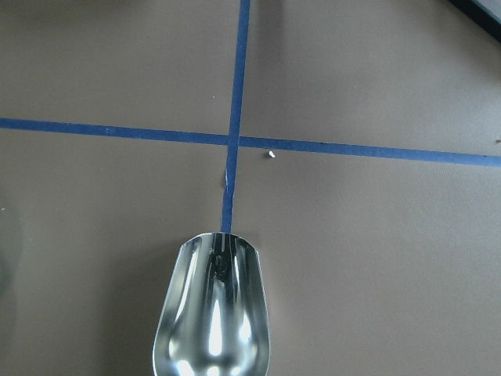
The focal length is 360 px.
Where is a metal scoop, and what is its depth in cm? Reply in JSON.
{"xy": [213, 330], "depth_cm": 31.6}
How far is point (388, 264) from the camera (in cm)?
34.4
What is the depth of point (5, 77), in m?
0.35
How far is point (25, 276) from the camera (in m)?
0.34
